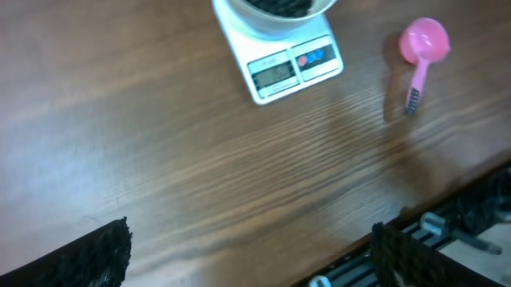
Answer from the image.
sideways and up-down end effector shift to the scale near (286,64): right 43 mm / up 10 mm
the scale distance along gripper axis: 321 mm
